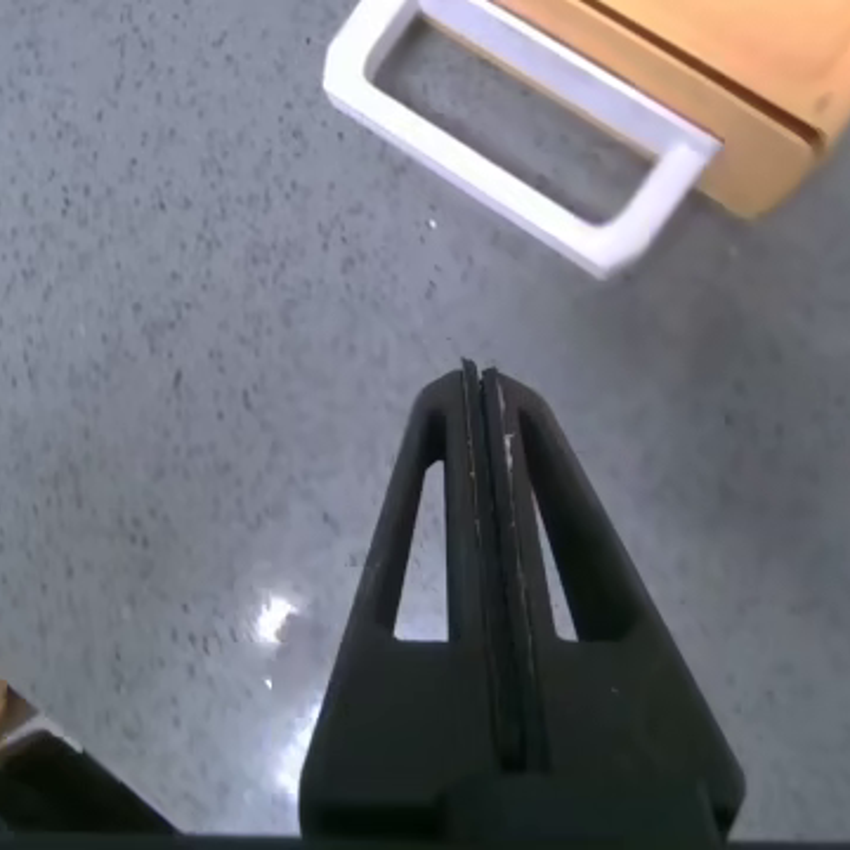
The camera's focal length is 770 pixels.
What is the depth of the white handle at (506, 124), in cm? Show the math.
Actual size ≈ 6.1 cm
Opposite edges: (464, 190), (559, 44)
Size in pixels = √((559 - 464)² + (190 - 44)²) = 174 px
Depth = focal length × actual size / size in pixels = 770 × 6.1 / 174 = 27.0 cm
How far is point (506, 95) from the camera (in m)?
0.33
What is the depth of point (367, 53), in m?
0.30
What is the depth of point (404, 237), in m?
0.33
